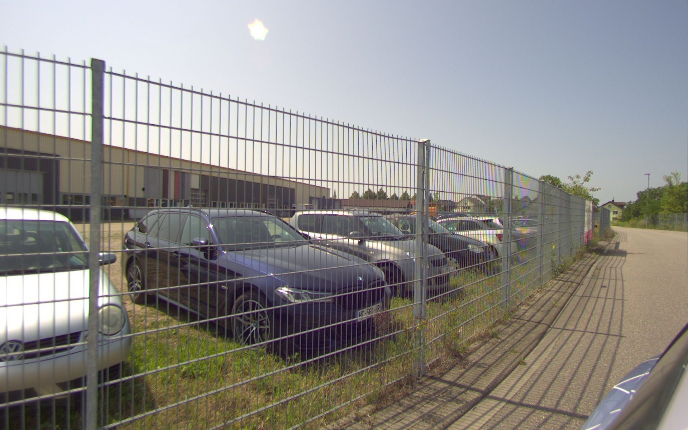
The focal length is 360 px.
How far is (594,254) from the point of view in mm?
12675

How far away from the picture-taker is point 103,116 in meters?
1.61

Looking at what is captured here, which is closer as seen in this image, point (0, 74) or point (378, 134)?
point (0, 74)

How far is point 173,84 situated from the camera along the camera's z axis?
1.79 metres

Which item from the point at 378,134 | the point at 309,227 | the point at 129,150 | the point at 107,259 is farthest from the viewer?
the point at 129,150

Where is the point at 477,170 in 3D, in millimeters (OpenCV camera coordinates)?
(1580, -445, 4057)

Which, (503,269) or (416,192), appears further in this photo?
(503,269)

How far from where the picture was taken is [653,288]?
712cm

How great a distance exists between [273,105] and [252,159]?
0.37 meters

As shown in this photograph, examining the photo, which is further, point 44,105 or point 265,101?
point 265,101

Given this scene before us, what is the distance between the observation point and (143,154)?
45336 millimetres

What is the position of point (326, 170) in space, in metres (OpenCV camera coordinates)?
(-0.09, -0.27, 2.46)

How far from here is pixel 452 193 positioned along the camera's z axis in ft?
11.6

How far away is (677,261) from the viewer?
11.5 metres

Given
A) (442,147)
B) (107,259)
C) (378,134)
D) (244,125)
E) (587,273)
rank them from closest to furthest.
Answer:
(244,125)
(378,134)
(442,147)
(107,259)
(587,273)

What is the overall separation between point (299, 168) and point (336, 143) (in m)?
0.36

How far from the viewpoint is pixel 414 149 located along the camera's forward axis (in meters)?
3.06

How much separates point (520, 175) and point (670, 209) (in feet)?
182

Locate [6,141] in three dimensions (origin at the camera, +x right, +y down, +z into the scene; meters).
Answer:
(-29.83, -6.01, 31.89)

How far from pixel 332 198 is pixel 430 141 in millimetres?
1287

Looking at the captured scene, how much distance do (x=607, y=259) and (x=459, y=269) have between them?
23.1 ft

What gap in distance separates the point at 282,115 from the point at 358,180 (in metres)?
0.73

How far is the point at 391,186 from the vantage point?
2.82 meters
